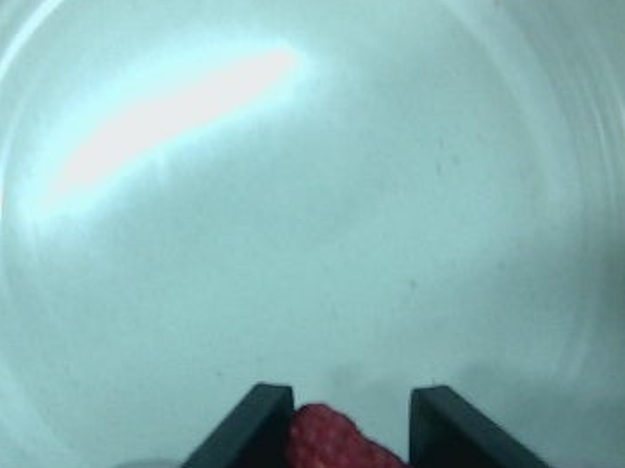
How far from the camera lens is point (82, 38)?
0.190m

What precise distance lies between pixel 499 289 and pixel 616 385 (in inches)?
1.22

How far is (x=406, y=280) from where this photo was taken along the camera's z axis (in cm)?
18.9

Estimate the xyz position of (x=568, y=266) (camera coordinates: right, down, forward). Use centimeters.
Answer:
(5.5, 0.7, 18.0)

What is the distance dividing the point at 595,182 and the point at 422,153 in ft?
0.121

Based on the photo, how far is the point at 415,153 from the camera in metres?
0.186

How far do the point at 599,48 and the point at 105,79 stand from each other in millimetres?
108

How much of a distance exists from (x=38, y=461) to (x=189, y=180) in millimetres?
76

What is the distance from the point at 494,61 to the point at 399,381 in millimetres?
74

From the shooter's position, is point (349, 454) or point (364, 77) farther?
point (364, 77)

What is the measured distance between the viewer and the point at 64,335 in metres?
0.198

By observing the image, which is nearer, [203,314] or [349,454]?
[349,454]

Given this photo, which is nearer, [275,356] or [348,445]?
[348,445]

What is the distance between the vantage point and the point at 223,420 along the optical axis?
13.9 centimetres

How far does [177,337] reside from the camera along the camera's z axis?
19.6 cm

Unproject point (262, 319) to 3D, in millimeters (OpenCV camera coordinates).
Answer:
(-12, 20, 194)

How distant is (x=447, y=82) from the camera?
7.22 inches

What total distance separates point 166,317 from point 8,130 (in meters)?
0.058

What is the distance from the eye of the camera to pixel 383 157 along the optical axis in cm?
18.7

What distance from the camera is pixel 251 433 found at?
132 mm

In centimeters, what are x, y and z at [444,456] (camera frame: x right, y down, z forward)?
(2.2, 3.7, 14.1)
